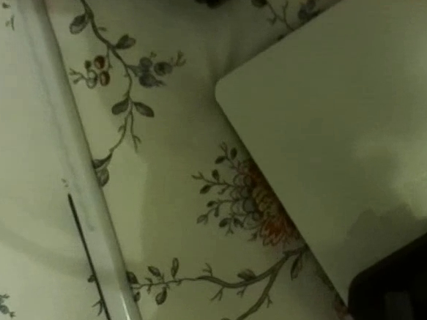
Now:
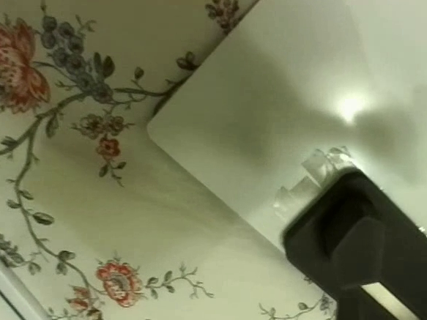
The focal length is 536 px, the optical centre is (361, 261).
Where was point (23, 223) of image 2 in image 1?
out of view
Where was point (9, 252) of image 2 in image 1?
out of view
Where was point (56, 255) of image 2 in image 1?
out of view
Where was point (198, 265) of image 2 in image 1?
out of view
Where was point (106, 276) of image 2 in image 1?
out of view
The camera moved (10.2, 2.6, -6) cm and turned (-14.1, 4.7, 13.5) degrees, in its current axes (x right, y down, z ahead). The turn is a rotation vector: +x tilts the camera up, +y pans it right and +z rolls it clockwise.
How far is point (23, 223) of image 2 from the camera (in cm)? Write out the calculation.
Same point in image 1: out of view, so can't triangulate
Depth ≈ 27.2 cm
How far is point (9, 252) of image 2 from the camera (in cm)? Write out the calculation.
Same point in image 1: out of view, so can't triangulate
Depth ≈ 27.6 cm
